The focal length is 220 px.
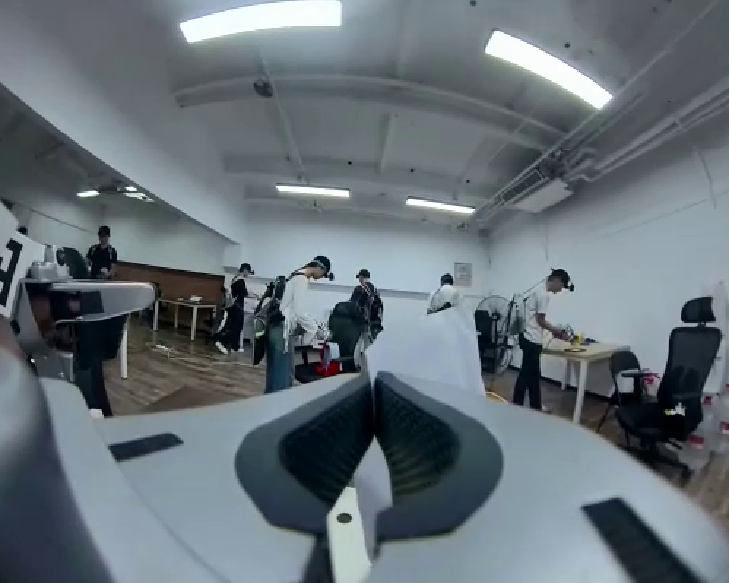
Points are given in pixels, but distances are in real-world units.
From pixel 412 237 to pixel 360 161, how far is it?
6.675 ft

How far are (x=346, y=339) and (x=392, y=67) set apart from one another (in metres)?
2.986

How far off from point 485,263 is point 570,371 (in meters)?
2.947

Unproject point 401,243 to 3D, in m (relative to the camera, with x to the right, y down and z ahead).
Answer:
(0.794, -1.043, 4.678)

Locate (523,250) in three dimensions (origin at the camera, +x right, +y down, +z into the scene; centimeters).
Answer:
(299.8, -71.7, 354.6)

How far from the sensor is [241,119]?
7.834 feet

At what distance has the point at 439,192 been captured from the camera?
347.3 cm

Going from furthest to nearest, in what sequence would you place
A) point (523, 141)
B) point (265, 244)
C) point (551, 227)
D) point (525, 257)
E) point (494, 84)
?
1. point (265, 244)
2. point (525, 257)
3. point (551, 227)
4. point (523, 141)
5. point (494, 84)

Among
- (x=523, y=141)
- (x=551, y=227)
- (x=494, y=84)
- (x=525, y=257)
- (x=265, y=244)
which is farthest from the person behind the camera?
(x=265, y=244)

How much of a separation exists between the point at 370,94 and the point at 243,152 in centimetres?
247.8

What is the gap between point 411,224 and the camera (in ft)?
15.367

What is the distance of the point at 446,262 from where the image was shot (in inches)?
184.26

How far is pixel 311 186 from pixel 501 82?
2.945m

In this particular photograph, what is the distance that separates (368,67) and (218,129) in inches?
97.15

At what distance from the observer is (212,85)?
167.1 centimetres

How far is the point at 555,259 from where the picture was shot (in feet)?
9.211

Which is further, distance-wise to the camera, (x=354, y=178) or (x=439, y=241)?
(x=439, y=241)

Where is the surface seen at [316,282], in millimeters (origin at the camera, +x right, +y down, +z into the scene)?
(-1021, -176, 4642)

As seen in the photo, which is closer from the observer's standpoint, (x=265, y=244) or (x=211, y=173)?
(x=211, y=173)

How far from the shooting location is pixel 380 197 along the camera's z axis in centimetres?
433.0

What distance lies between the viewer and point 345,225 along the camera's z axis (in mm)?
4667

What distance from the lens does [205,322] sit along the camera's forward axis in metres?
4.271

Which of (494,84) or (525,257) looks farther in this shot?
(525,257)
